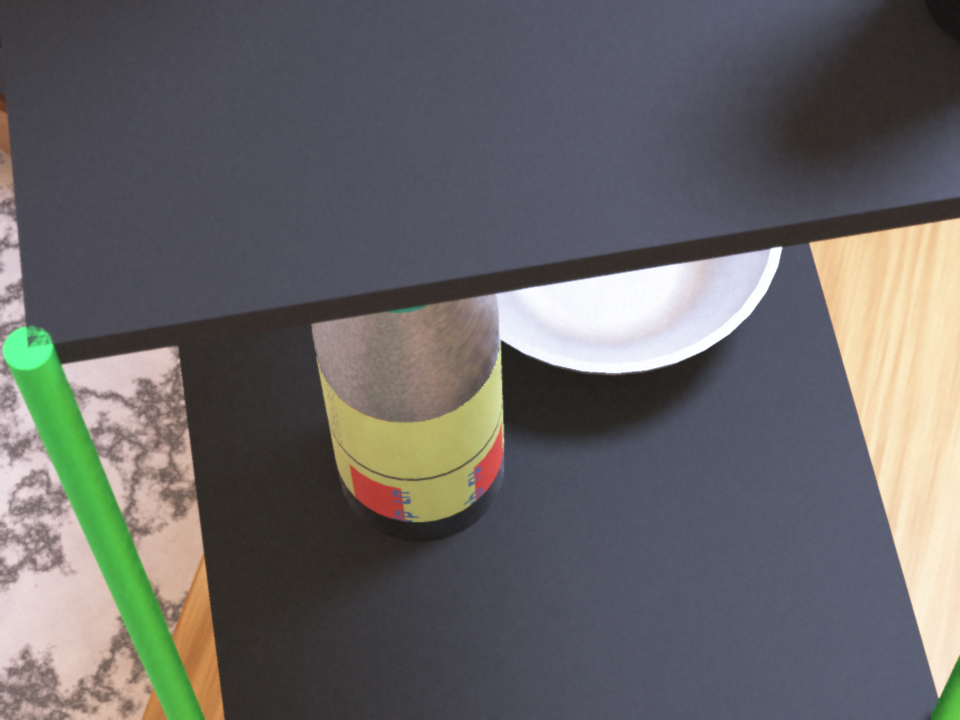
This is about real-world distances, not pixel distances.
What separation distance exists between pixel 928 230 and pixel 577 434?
0.436 m

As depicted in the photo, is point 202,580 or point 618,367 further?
point 202,580

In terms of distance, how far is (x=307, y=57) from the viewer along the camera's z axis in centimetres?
39.8

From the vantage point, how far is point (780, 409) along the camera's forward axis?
2.275ft

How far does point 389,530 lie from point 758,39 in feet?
1.001

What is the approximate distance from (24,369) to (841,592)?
13.91 inches

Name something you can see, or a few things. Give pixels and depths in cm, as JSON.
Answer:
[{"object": "bottle", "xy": [416, 414], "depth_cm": 60.0}]

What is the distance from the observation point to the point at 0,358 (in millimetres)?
2069

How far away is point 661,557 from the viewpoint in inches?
26.42

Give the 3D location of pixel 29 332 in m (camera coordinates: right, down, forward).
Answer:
(-0.075, -0.005, 0.373)

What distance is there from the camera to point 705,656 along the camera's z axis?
65.6 cm

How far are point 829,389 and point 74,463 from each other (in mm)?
346

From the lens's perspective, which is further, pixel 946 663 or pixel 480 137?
pixel 946 663

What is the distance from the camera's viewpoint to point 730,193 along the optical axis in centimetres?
38.2

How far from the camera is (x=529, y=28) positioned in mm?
400

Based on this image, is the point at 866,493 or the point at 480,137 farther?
the point at 866,493

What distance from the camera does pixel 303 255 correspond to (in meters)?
0.379

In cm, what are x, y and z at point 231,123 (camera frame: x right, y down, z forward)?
(-4.4, -4.2, 39.2)
